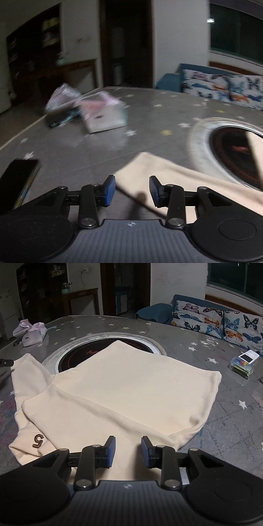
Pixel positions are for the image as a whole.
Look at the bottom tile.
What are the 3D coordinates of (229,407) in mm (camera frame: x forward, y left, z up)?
(228, -175, -22)

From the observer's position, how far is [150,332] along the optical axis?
1.558 feet

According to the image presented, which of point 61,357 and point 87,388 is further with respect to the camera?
point 61,357

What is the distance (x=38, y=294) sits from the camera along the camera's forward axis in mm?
2590

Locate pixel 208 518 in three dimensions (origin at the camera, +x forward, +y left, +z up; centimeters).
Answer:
(3.2, -2.6, -4.0)

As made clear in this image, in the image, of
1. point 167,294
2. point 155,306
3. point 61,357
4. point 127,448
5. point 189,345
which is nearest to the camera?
point 127,448

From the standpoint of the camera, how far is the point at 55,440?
16.6 cm

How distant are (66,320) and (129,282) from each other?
11.766ft

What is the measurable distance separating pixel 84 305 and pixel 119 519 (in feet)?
9.733

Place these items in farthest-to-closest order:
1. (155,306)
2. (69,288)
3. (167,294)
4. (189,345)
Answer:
1. (69,288)
2. (167,294)
3. (155,306)
4. (189,345)

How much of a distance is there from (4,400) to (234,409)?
0.465 meters

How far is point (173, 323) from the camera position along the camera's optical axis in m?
1.530

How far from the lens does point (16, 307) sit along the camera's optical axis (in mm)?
2714

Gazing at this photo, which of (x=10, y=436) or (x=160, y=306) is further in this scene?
(x=160, y=306)

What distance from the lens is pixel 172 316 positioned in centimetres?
161.6

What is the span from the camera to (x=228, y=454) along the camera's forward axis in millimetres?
164

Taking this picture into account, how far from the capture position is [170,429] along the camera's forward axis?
19.1cm

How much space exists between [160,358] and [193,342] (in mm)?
181

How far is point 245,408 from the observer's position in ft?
0.744

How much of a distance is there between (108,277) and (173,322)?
58.52 inches

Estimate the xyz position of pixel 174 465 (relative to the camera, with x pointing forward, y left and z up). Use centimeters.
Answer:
(6.9, -2.2, -3.6)

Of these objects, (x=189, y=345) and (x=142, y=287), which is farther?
(x=142, y=287)

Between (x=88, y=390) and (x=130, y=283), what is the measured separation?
4.154 meters
